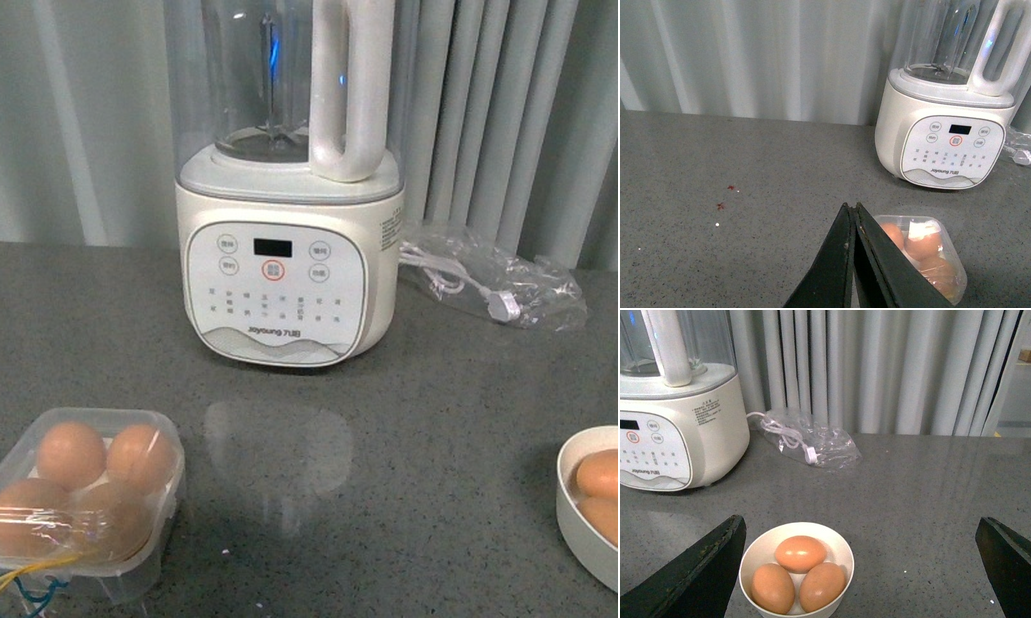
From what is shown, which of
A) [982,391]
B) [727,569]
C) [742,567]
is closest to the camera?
[727,569]

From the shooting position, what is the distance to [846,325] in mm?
557

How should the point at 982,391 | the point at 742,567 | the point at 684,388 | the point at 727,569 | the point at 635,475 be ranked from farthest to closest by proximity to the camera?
the point at 982,391 → the point at 635,475 → the point at 684,388 → the point at 742,567 → the point at 727,569

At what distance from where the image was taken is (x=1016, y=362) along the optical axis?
57.5cm

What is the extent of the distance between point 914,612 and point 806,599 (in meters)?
0.118

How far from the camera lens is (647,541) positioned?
0.391 m

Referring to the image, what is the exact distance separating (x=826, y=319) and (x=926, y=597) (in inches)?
19.51

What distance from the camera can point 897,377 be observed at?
0.628 meters

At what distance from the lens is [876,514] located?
16.92 inches

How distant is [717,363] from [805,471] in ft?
0.870

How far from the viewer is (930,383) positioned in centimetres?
62.6

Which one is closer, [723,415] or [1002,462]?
[723,415]

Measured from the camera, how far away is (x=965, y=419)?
64.7 centimetres

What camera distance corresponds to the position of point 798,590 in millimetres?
306

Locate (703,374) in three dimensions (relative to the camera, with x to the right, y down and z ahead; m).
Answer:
(-0.198, -0.146, 0.464)

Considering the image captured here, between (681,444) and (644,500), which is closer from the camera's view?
(681,444)

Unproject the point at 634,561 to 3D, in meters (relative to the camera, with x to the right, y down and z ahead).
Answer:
(-0.240, 0.123, 0.363)

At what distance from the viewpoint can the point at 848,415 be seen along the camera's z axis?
67.8 centimetres

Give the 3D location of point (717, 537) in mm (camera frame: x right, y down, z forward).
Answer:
(-32, 22, 86)

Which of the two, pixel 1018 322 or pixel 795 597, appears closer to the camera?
pixel 795 597

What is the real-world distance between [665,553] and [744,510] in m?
0.117

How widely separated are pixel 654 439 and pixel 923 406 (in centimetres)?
54.1

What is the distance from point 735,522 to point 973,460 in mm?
571
